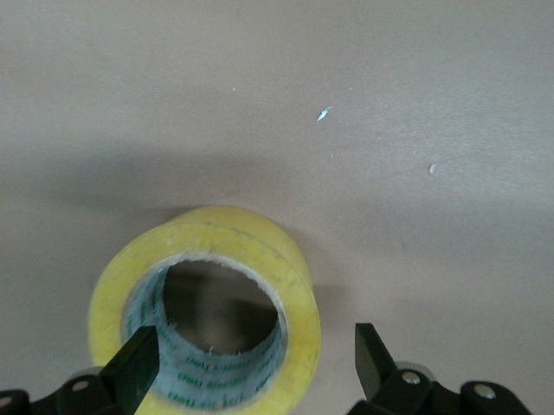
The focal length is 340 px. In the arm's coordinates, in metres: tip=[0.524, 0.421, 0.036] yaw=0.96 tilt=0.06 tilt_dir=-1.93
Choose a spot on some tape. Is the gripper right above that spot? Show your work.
Tape: pixel (266, 379)
Where the gripper would land: (263, 302)
Gap right in the image ≈ 0.005 m
Gap up in the image ≈ -0.023 m
Image right, in the arm's axes = (cos(yaw), sin(yaw)) = (cos(0.96), sin(0.96)) = (0.574, 0.819)
Image up, in the arm's axes = (-sin(yaw), cos(yaw)) = (-0.819, 0.574)
Move = gap right × image right + gap up × image up = 0.005 × (0.574, 0.819) + (-0.023) × (-0.819, 0.574) = (0.022, -0.009) m
Target = tip + move = (0.524, 0.421) + (0.022, -0.009) = (0.546, 0.412) m
Length of the move = √(0.022² + (-0.009)²) = 0.024 m
Lined up (within 0.02 m)? 0.024 ≥ 0.02, so no
